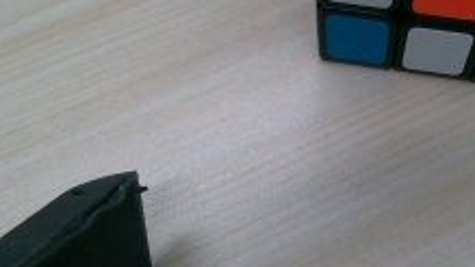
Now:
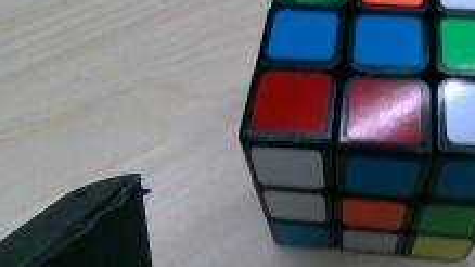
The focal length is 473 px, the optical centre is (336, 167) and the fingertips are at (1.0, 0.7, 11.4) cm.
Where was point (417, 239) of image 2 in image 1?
out of view
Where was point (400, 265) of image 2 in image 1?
[466, 92]
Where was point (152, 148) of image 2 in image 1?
out of view
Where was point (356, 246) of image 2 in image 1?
[417, 64]
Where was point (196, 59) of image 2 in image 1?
out of view
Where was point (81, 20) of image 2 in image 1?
out of view
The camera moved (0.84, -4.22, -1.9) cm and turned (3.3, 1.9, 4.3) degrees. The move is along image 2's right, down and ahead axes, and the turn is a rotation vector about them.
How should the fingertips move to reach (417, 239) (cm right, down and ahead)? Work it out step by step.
Match in image 1: out of view, so can't triangulate
Depth ≈ 12.4 cm
Right of the camera = (x - centre x) * depth / focal length = (417 - 336) * 12.4 / 473 = 2.1 cm
Down from the camera = (y - centre y) * depth / focal length = (239 - 167) * 12.4 / 473 = 1.9 cm
From the fingertips = (right, down, depth) - fingertips = (2.1, 1.9, 12.4) - (1.0, 0.7, 11.4) = (1.1, 1.2, 1.0) cm
Between the fingers? maybe
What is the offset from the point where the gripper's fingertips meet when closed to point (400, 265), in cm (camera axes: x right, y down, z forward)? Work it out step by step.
Match in image 1: (466, 92)
Lens distortion: small
With the camera's turn undone = (466, 92) rotated by (-3.3, -1.9, -4.3) degrees = (443, 111)
Shift in y = 111 - 265 = -154 px
Pixels from centre = 111 - 167 = -56 px
Depth = (focal length * move down - pixels from centre * move ahead) / shift = (473 * (-4.22) - (-56) * (-1.9)) / (-154) = (-1996.06 - 106.4) / (-154) = -2102.46 / (-154) = 13.7 cm
Right of the camera = (x - centre x) * depth / focal length = (400 - 336) * 13.7 / 473 = 1.9 cm
Down from the camera = (y - centre y) * depth / focal length = (265 - 167) * 13.7 / 473 = 2.8 cm
From the fingertips = (right, down, depth) - fingertips = (1.9, 2.8, 13.7) - (1.0, 0.7, 11.4) = (0.9, 2.1, 2.3) cm
Between the fingers? no
